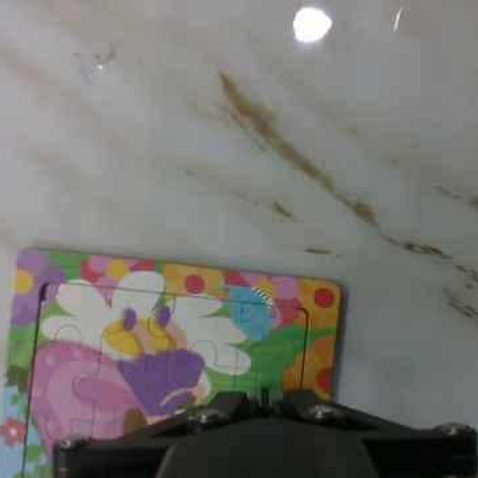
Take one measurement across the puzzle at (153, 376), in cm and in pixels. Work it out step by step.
Physical span ≈ 14.7 cm
Opposite edges: (7, 362), (328, 394)
Span in pixels = sqrt((328 - 7)^2 + (394 - 362)^2) = 323 px
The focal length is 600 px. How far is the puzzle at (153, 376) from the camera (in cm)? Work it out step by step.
Distance = focal length * physical span / span in pixels = 600 * 14.7 / 323 = 27.3 cm
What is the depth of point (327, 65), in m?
0.270
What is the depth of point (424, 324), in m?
0.267
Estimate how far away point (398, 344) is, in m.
0.268
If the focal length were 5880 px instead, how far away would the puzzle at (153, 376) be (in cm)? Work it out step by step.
Distance = focal length * physical span / span in pixels = 5880 * 14.7 / 323 = 267.6 cm
